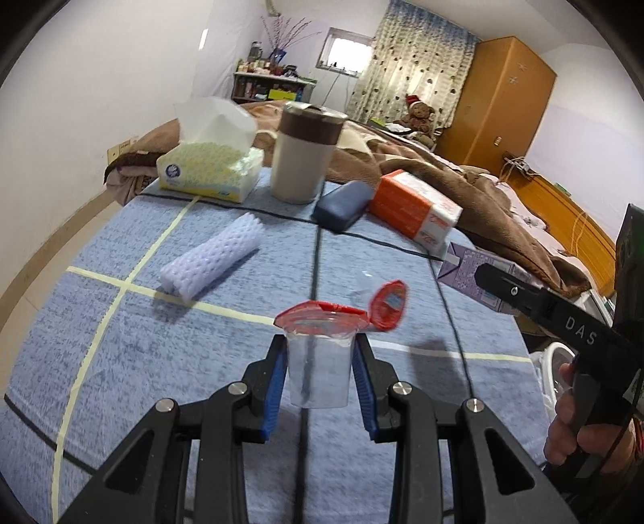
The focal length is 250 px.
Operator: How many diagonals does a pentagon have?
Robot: Five diagonals
Operator: How far off is the orange-white napkin pack near (414, 210) from the brown-and-white tumbler near (304, 153)?
Robot: 0.174 m
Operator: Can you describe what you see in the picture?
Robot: Your gripper is over a cloth-covered table holding a clear container with a red lid, a tumbler, a tissue pack, boxes and a white roll, while a hand holds another device on the right and a bed, wardrobe and curtained window are behind.
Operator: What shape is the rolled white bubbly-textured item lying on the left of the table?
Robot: It is roughly a cylinder.
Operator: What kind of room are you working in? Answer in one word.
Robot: Bedroom
